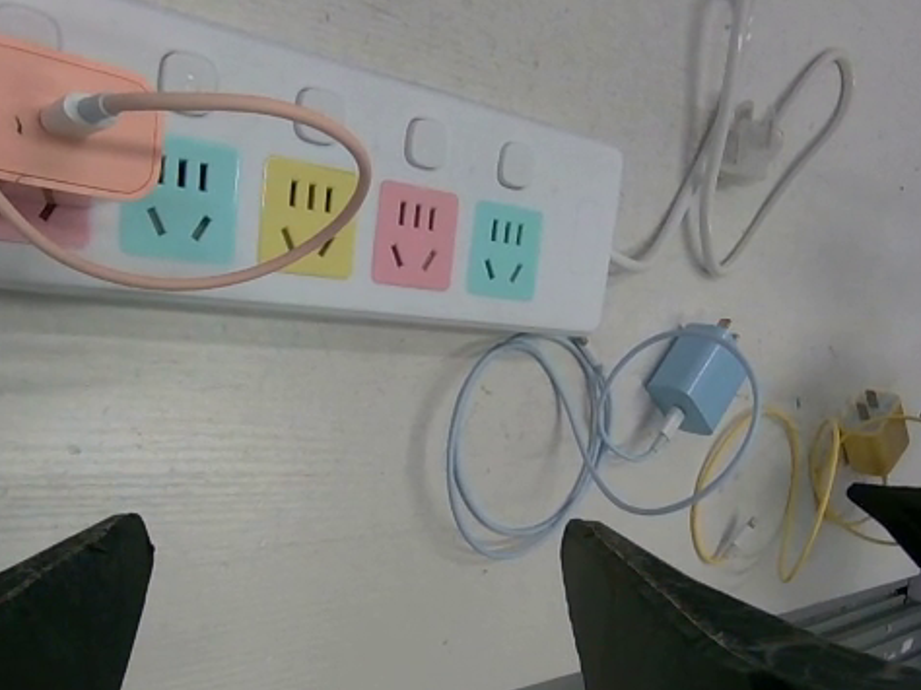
> I need to know whether the pink adapter at (45, 117) is less than 14cm from the hand's fingertips.
yes
